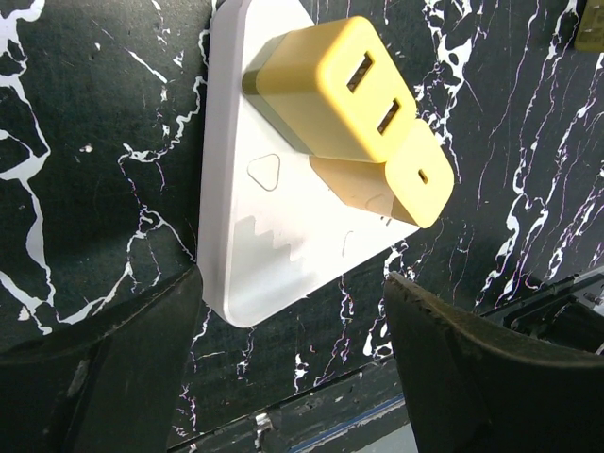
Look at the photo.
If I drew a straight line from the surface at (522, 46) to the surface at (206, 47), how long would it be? Approximately 207 millimeters.
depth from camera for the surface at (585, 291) Approximately 468 millimeters.
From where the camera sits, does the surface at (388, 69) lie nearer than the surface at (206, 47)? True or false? True.
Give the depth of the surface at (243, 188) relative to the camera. Approximately 143 millimeters.
